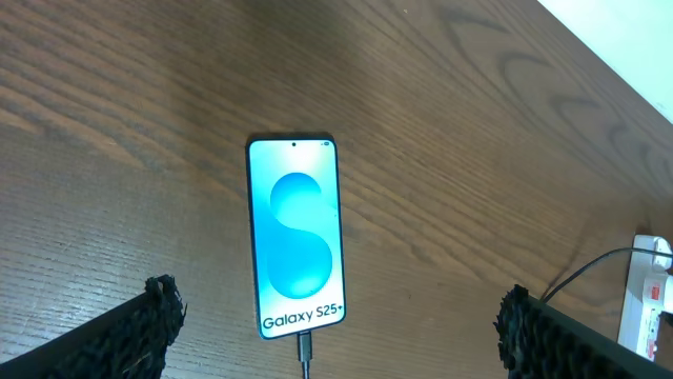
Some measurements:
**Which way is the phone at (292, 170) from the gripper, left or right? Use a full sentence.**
In the photo, the phone at (292, 170) is found to the left of the gripper.

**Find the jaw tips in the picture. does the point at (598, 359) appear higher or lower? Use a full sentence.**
The point at (598, 359) is lower in the picture.

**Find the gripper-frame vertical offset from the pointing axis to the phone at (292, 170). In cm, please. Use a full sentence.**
The gripper's vertical error to the phone at (292, 170), expressed in its own frame, is 3.4 centimetres down.

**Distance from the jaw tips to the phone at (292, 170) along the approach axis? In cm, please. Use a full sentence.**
The along-axis distance from the fingertips to the phone at (292, 170) works out to 18.1 centimetres.

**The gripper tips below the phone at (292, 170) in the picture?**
Yes.

